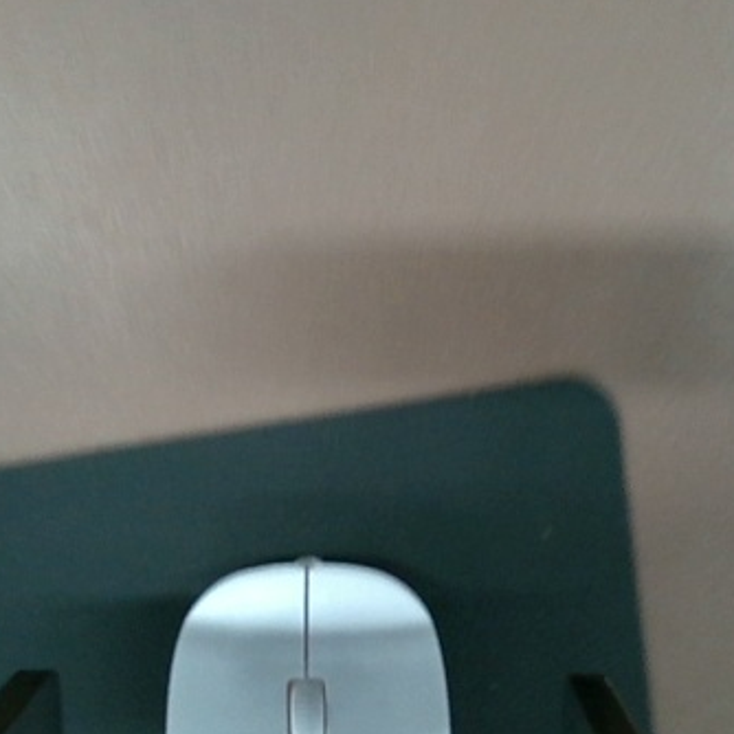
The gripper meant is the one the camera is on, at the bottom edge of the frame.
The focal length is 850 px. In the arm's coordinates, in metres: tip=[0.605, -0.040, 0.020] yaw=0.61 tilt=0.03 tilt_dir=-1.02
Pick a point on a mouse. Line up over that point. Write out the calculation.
Mouse: at (308, 732)
Going straight down, the gripper lands at: (312, 718)
Error right in the picture: about -0.001 m
Error up in the picture: about -0.003 m
Picture right, in the arm's axes = (cos(yaw), sin(yaw)) = (cos(0.61), sin(0.61)) = (0.820, 0.573)
Picture up, in the arm's axes = (-sin(yaw), cos(yaw)) = (-0.573, 0.820)
Move = error right * picture right + error up * picture up = -0.001 * (0.820, 0.573) + (-0.003) * (-0.573, 0.820) = (0.001, -0.003) m
Target = tip + move = (0.605, -0.040) + (0.001, -0.003) = (0.606, -0.043) m
Length of the move = sqrt(0.001^2 + (-0.003)^2) = 0.003 m
Lined up already (within 0.02 m)? 0.003 < 0.02, so yes
